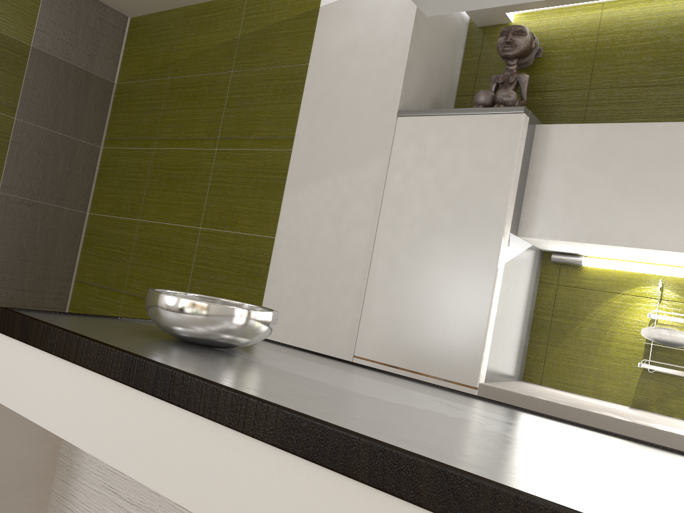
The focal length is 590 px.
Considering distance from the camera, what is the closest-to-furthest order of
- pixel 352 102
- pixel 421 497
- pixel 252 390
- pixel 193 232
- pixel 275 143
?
pixel 421 497
pixel 252 390
pixel 352 102
pixel 275 143
pixel 193 232

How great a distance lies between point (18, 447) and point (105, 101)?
275cm

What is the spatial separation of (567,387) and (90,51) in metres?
3.19

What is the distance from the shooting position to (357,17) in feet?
8.67

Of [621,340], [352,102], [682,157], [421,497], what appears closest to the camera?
[421,497]

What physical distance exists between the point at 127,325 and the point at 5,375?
0.29 metres

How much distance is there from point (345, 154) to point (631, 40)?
125cm

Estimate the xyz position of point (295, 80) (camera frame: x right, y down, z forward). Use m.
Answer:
(-0.22, -0.83, 2.80)

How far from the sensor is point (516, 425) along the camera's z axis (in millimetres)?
1077

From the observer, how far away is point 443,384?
2141 millimetres

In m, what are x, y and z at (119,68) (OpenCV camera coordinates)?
(-1.39, -1.17, 3.69)

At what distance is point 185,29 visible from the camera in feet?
11.0

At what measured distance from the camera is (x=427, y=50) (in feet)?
8.45

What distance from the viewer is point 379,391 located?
1168mm

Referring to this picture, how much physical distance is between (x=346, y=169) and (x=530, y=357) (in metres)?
1.10

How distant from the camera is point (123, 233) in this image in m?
3.40

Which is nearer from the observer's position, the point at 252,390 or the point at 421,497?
the point at 421,497

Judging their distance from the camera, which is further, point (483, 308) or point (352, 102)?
point (352, 102)

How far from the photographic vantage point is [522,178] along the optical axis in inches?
86.0

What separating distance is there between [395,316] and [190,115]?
1696 mm

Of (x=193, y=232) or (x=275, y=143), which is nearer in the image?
(x=275, y=143)

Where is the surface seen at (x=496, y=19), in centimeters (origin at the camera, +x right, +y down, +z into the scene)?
(71, -109, 272)

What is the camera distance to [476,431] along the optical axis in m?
0.94
